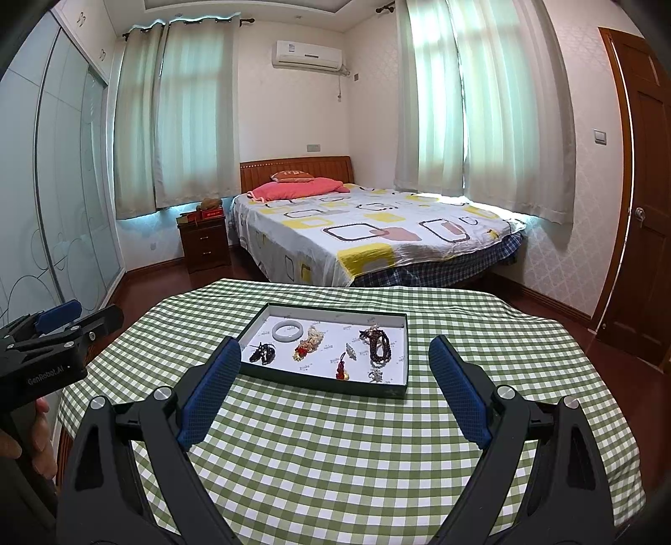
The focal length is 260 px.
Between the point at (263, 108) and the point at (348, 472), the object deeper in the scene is the point at (263, 108).
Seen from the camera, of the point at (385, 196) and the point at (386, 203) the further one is the point at (385, 196).
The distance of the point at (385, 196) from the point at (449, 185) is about 0.55 m.
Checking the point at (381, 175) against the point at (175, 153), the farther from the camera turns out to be the point at (381, 175).
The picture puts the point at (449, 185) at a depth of 1.83 m.
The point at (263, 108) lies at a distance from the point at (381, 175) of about 1.53 m.
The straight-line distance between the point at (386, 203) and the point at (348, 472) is 1.70 m.
